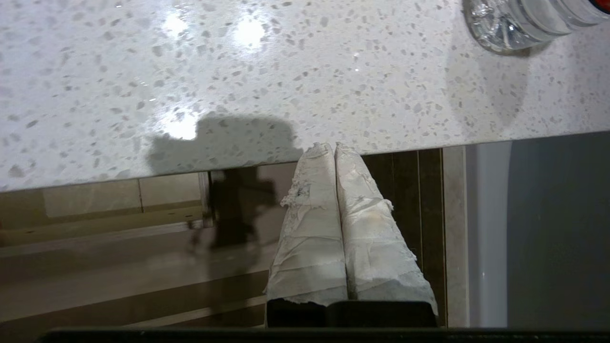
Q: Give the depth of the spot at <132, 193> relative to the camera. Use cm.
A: 88.0 centimeters
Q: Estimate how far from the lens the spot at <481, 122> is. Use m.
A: 0.203 meters
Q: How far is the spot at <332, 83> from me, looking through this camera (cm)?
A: 16.8 centimeters
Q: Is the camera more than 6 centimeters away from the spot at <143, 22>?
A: Yep
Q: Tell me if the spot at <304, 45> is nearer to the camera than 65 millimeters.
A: Nope
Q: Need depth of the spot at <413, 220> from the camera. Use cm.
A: 60.3 centimeters
